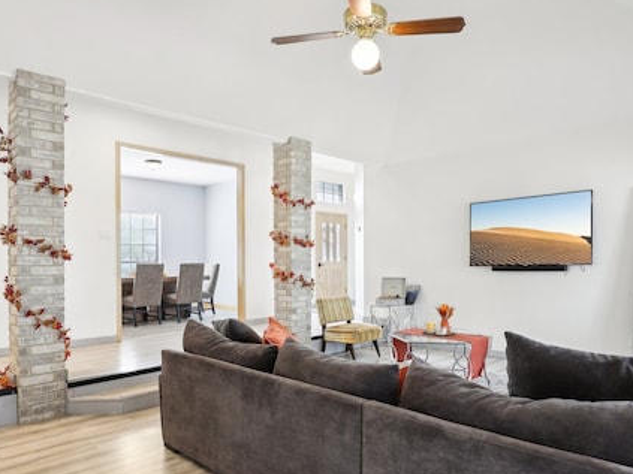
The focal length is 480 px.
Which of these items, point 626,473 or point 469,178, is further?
point 469,178

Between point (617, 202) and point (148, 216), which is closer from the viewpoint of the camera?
point (617, 202)

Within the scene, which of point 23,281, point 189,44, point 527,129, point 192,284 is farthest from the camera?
point 192,284

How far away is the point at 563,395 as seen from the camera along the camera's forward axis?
198 centimetres

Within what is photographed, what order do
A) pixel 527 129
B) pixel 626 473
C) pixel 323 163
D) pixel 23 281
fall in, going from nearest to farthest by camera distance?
pixel 626 473 < pixel 23 281 < pixel 527 129 < pixel 323 163

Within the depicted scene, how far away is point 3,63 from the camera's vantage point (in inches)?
143

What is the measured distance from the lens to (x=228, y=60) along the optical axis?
4.67 metres

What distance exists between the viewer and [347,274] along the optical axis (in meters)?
9.65

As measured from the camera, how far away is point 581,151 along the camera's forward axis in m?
5.28

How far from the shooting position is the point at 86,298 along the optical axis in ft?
18.6

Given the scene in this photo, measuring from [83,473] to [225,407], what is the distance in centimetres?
102

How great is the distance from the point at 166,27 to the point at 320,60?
1.68 metres

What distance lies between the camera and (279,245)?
19.0ft

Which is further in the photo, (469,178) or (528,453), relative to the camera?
(469,178)

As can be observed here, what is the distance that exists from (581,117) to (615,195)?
3.03ft

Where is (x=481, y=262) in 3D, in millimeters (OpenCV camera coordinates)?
(2087, 331, 6004)

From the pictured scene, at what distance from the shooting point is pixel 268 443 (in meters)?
2.27

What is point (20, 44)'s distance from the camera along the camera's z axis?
3605 mm

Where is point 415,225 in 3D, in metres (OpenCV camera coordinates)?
(1.41, -0.16, 6.80)

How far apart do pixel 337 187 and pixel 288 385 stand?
7732 millimetres

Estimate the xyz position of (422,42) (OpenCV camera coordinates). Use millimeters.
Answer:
(1192, -2159, 5447)

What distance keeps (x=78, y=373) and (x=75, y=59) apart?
264 centimetres

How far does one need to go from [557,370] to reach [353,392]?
0.90 meters
